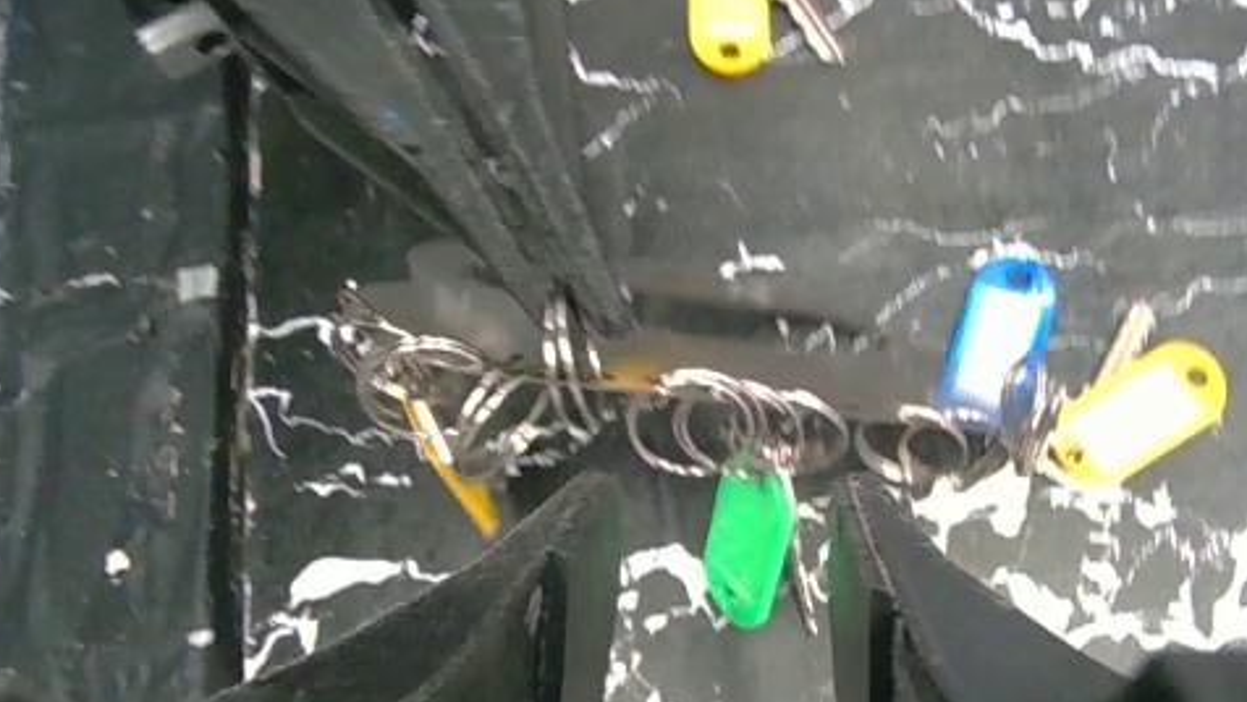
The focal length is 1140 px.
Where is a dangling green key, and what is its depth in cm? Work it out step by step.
Pixel: (745, 540)
Edges: (736, 625), (759, 475)
Size in pixels = sqrt((759 - 736)**2 + (625 - 475)**2) = 152 px
Actual size ~ 3.5 cm
Distance = focal length * actual size / size in pixels = 1140 * 3.5 / 152 = 26.2 cm
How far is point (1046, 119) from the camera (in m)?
0.311
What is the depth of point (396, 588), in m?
0.274
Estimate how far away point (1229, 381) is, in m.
0.287
